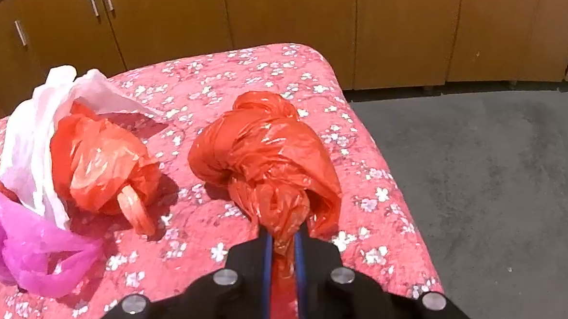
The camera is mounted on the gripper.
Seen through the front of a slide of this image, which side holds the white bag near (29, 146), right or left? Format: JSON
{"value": "left"}
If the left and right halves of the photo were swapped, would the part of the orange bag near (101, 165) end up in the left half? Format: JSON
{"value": "no"}
